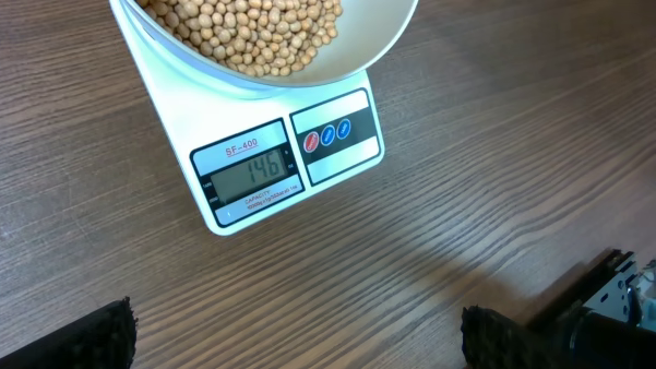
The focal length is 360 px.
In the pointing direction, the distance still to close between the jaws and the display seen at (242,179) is 6 inches.
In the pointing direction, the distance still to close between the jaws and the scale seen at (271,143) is 6 inches.
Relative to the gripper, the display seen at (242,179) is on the left.
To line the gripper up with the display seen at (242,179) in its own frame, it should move 2 inches left and 1 inch down.
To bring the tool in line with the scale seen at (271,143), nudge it left.
